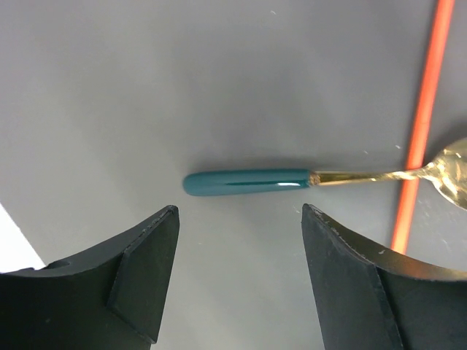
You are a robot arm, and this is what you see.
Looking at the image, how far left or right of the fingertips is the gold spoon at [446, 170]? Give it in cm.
Right by 9.5 cm
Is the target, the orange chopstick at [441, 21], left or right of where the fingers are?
Right
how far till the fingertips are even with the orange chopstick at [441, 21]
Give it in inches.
1.5 in
